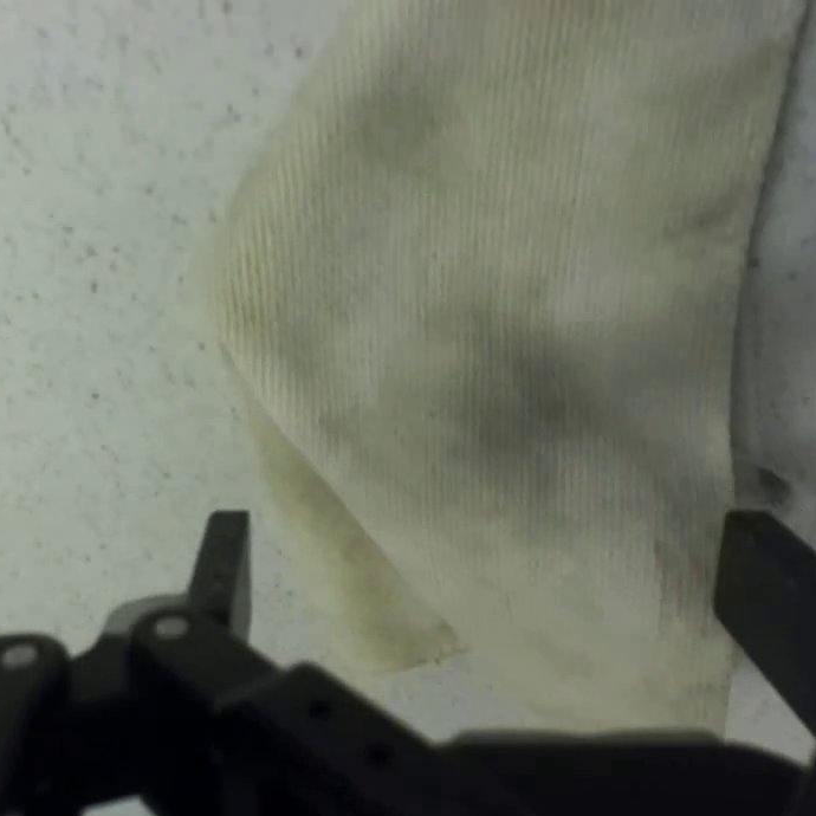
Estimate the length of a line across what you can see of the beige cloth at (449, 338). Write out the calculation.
Physical span ≈ 13.6 cm
Edge pixels: (210, 311), (732, 370)
Span in pixels = √((732 - 210)² + (370 - 311)²) = 525 px
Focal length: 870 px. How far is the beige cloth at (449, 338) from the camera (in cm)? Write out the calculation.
Depth = focal length · physical span / span in pixels = 870 · 13.6 / 525 = 22.5 cm
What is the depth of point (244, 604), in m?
0.142
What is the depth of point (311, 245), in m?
0.217
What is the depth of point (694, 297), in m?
0.216
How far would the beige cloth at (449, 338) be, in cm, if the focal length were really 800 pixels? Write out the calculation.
Depth = focal length · physical span / span in pixels = 800 · 13.6 / 525 = 20.7 cm
